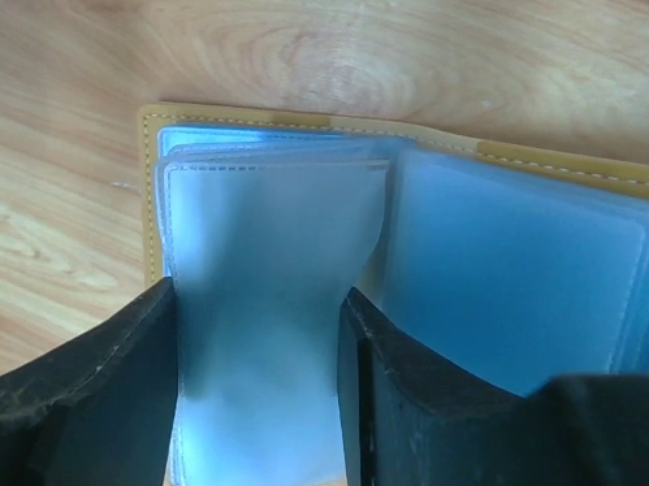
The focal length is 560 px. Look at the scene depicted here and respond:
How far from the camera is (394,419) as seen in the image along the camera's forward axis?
0.074 meters

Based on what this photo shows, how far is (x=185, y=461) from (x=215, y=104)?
3.80 inches

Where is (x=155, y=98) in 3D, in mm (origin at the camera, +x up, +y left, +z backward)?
(44, 51, -163)

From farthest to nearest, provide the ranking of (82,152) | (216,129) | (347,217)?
(82,152) > (216,129) > (347,217)

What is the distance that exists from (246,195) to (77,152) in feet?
0.291

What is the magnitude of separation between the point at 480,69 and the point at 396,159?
3.1cm

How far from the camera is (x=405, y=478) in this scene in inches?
2.73

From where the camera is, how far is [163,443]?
0.401 feet

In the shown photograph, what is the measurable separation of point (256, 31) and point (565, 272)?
9.7 cm

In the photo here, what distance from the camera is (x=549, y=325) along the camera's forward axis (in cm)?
12.0

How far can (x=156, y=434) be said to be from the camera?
11.7 cm

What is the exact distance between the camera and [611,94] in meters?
0.129

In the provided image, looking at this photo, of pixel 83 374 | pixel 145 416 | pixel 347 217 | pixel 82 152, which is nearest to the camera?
pixel 83 374

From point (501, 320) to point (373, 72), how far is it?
0.068 metres

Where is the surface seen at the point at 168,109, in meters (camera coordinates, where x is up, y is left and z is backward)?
(0.040, 0.047, -0.162)

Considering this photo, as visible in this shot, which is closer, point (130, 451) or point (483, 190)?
point (130, 451)

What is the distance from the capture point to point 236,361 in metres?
0.132

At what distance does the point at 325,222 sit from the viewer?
0.417 feet

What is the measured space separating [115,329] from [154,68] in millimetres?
87

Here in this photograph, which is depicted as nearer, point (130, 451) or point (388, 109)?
point (130, 451)

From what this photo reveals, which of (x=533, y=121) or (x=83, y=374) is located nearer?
(x=83, y=374)

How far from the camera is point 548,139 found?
13.6 centimetres

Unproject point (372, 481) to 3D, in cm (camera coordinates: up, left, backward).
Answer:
(-3.9, -0.8, -9.3)
